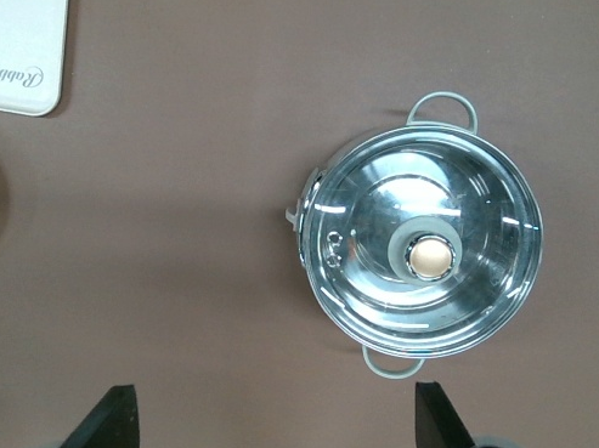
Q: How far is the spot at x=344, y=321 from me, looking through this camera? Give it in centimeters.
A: 50.3
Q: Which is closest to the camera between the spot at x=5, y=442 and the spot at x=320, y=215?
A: spot at x=320, y=215
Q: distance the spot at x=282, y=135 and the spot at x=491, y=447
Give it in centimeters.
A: 52.1
